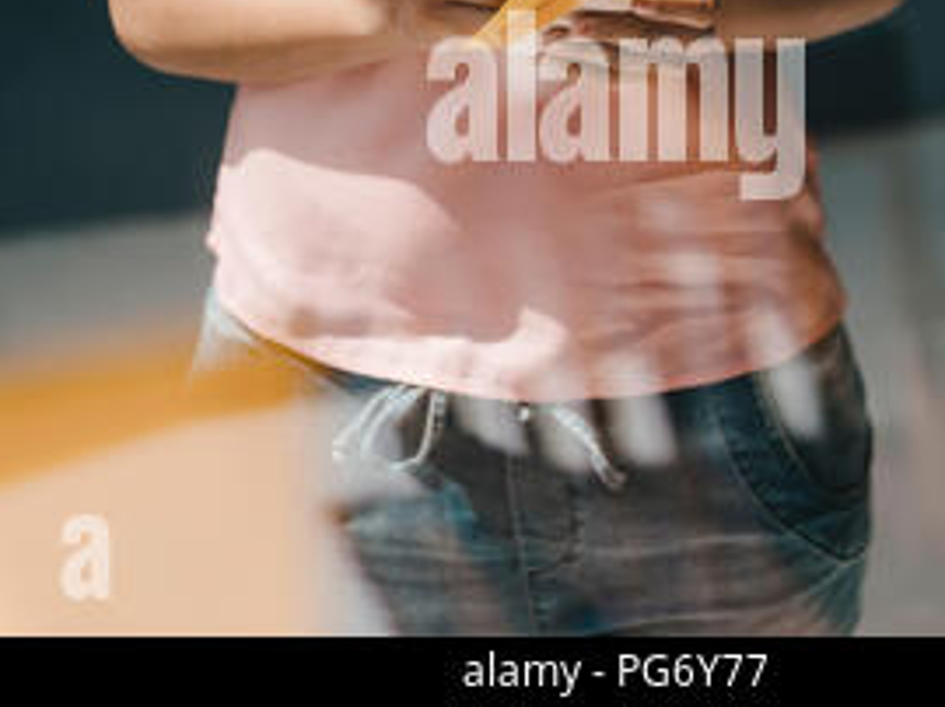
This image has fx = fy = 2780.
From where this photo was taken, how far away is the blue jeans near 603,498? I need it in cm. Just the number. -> 135.7
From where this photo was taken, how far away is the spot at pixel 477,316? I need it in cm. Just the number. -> 132.8
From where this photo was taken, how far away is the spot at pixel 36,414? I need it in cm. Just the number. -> 188.6
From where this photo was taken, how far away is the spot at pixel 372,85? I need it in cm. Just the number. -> 130.5
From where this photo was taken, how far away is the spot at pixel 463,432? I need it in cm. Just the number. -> 133.8
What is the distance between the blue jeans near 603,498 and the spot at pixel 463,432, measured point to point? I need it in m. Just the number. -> 0.078
